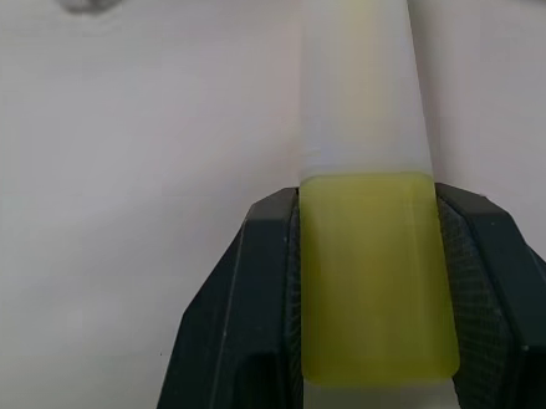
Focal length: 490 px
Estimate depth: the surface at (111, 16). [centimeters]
13.0 centimeters

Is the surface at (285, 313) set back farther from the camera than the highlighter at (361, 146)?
no

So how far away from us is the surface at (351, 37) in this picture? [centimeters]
10.2 centimeters

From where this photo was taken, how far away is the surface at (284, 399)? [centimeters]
6.5 centimeters

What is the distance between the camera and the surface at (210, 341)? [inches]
2.5 inches

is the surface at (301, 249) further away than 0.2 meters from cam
no

